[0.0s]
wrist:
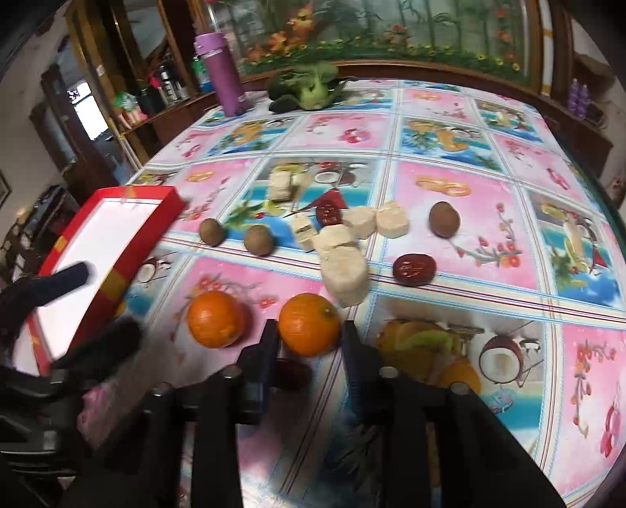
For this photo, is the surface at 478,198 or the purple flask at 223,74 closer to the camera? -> the surface at 478,198
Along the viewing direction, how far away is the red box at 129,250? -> around 7.1in
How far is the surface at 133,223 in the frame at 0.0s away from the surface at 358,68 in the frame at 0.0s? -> around 46.0in
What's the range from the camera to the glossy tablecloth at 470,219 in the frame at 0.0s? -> around 6.2in
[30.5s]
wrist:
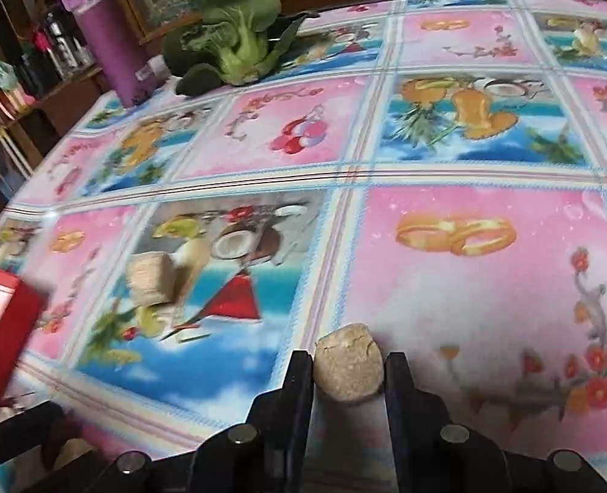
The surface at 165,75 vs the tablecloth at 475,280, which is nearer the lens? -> the tablecloth at 475,280
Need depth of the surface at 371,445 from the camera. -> around 4.3in
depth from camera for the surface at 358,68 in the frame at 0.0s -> around 33.7in
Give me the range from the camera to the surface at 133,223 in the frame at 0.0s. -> around 9.6in
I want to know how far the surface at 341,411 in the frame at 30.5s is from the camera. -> around 4.7in
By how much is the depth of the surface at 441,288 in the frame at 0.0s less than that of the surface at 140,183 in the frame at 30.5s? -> 5.7in
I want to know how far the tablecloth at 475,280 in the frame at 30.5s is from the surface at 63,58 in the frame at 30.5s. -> around 75.5in
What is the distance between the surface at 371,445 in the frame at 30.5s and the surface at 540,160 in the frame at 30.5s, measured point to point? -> around 6.5in
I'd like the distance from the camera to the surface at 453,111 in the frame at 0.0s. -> around 11.5in
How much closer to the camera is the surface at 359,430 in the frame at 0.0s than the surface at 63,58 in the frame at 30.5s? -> 48.4in
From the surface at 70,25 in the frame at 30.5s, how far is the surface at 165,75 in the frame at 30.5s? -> around 55.8in
